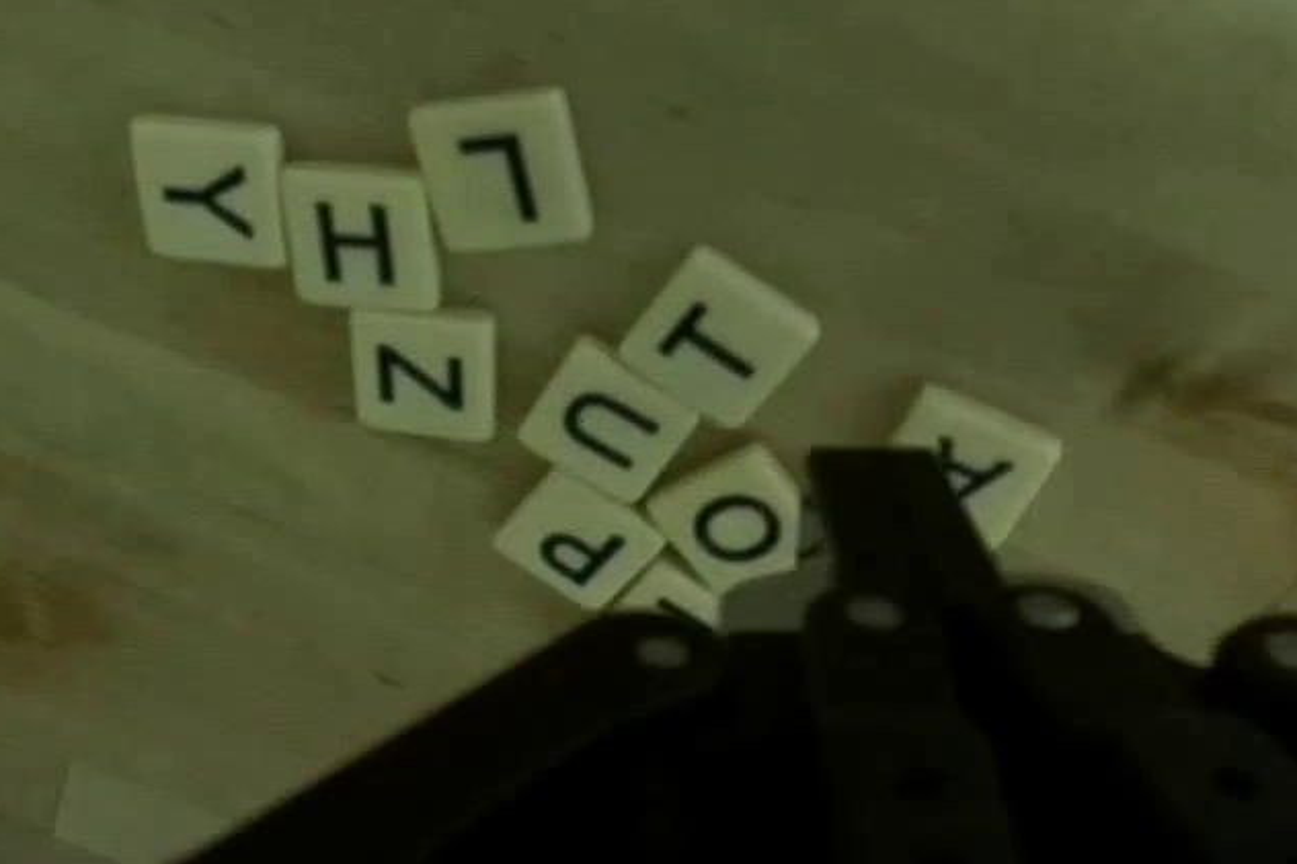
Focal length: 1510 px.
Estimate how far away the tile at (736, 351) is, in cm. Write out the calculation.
Real size ~ 1.9 cm
Opposite edges: (658, 295), (781, 383)
Apparent size = sqrt((781 - 658)**2 + (383 - 295)**2) = 151 px
Depth = focal length * real size / apparent size = 1510 * 1.9 / 151 = 19.0 cm
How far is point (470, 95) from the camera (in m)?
0.18
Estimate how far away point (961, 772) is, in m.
0.10
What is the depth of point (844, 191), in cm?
17.5
